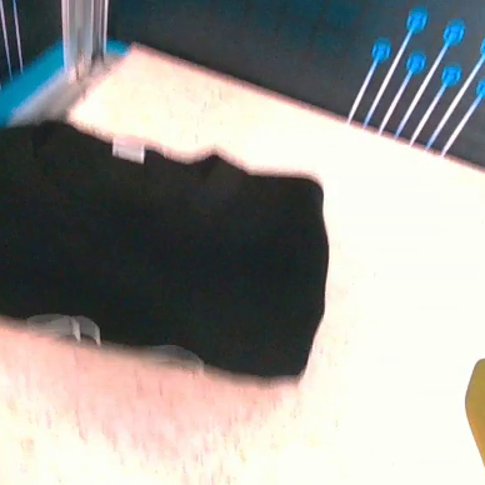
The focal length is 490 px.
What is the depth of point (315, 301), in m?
0.322
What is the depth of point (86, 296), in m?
0.307
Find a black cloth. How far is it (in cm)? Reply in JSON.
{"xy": [200, 255], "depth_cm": 34.1}
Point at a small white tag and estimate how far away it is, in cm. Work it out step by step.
Location: (125, 149)
Edges: (113, 146), (143, 153)
Size in pixels = sqrt((143 - 113)^2 + (153 - 146)^2) = 31 px
Physical size ≈ 2.5 cm
Depth = focal length * physical size / size in pixels = 490 * 2.5 / 31 = 39.5 cm
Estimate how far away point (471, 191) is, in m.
0.498
